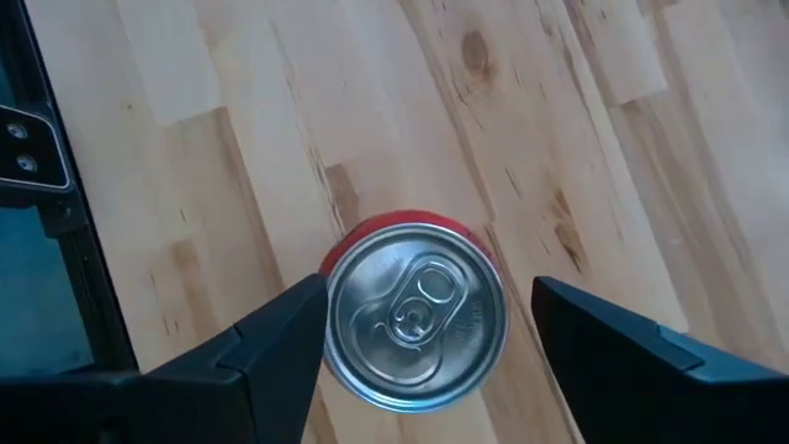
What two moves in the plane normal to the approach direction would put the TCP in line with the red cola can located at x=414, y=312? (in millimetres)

Move 7 mm to the left and 9 mm down.

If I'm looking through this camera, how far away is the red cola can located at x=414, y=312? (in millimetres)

About 116 mm.

